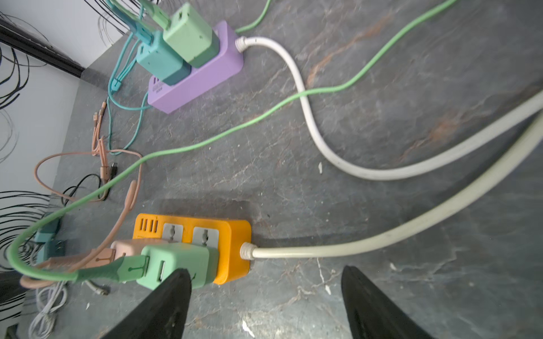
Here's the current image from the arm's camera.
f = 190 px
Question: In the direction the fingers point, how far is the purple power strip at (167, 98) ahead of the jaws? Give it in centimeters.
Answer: Approximately 22.8cm.

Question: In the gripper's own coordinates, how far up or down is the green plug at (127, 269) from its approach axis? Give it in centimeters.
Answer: In the gripper's own frame, the vertical correction needed to align with the green plug at (127, 269) is 2.5cm down.

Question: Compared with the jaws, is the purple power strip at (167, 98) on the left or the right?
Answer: Hmm, left.

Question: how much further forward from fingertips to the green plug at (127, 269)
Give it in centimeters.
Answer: 2.3cm from the fingertips.

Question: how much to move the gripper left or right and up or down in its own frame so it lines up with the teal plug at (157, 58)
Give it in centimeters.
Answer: Aligning the claw with the teal plug at (157, 58) in the gripper's frame takes 12.0cm to the left and 9.5cm up.

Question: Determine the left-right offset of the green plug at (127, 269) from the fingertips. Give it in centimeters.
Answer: 9.0cm to the left to line up with the green plug at (127, 269).

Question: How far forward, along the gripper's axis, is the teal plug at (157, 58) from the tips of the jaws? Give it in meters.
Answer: Approximately 0.185m.

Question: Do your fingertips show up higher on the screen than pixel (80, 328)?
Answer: Yes.

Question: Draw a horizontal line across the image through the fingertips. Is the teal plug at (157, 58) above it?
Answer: Yes.

